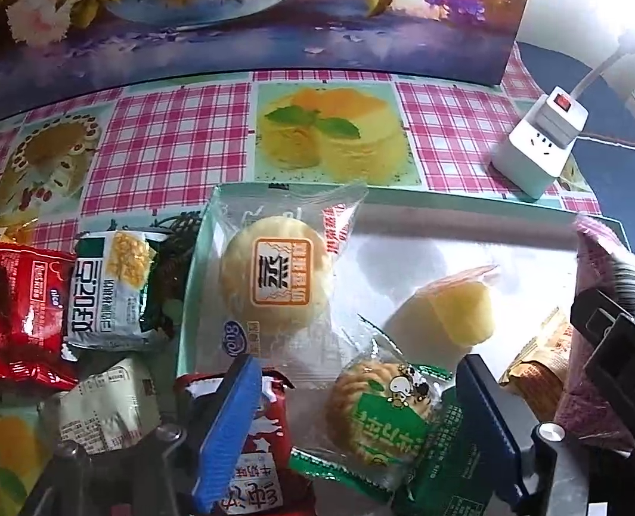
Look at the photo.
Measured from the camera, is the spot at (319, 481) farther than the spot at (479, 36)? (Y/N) N
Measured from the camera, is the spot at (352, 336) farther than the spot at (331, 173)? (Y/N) N
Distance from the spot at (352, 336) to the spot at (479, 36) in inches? approx. 11.2 in
